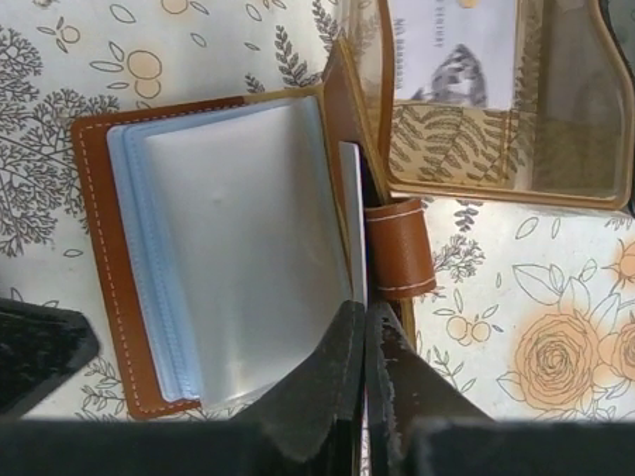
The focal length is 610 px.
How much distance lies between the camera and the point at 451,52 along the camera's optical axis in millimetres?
222

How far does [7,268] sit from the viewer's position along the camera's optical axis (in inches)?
8.09

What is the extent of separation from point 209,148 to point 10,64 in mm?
68

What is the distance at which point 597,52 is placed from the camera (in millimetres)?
193

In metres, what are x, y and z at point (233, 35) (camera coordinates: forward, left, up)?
(0.217, 0.029, 0.071)

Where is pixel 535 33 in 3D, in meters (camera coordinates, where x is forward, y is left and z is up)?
(0.229, -0.085, 0.079)

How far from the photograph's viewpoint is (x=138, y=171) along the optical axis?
20.7 centimetres

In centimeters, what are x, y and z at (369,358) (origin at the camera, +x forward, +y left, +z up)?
(10.5, -0.9, -2.1)

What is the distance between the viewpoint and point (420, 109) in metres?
0.224

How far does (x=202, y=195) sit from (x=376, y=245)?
0.281 feet

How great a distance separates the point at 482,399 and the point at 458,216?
75mm

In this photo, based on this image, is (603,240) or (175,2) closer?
(175,2)

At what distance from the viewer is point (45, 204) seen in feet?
0.679

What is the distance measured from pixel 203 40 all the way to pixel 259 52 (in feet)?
0.064

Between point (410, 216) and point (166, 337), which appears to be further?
point (166, 337)

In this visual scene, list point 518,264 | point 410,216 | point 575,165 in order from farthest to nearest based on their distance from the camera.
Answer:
point 518,264 > point 575,165 > point 410,216

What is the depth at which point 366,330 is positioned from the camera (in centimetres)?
12.1

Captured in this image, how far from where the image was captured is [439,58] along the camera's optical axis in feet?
0.724

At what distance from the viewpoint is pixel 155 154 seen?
0.674 ft

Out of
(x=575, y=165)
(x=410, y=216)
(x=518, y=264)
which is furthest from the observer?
(x=518, y=264)

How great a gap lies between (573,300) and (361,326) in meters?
0.159

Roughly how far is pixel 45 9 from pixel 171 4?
0.039 m
